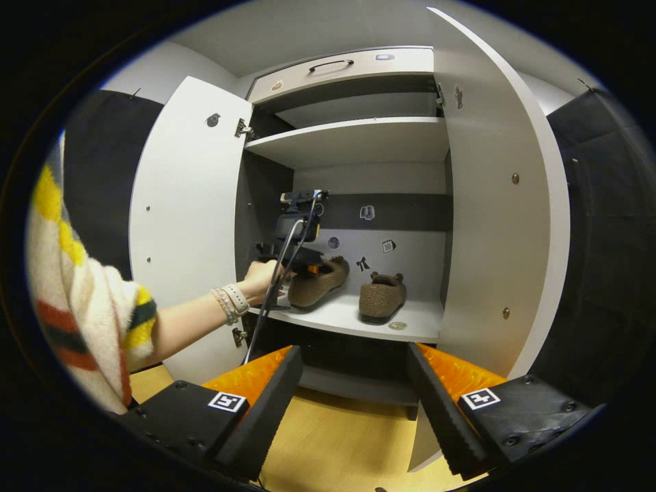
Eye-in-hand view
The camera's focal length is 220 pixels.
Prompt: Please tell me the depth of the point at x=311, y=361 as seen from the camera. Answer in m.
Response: The depth is 0.497 m.

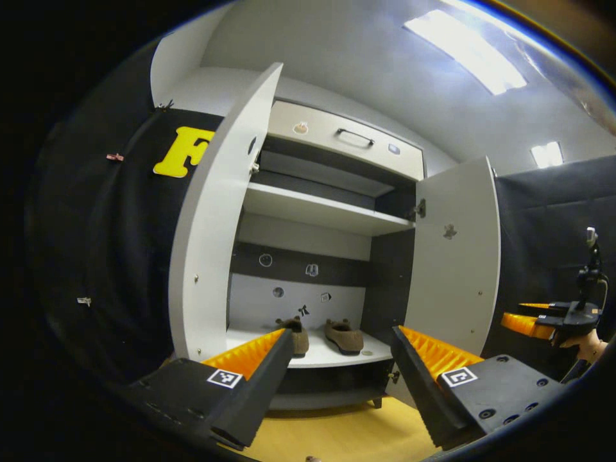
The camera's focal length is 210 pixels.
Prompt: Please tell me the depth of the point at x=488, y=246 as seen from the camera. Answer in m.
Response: The depth is 0.276 m.

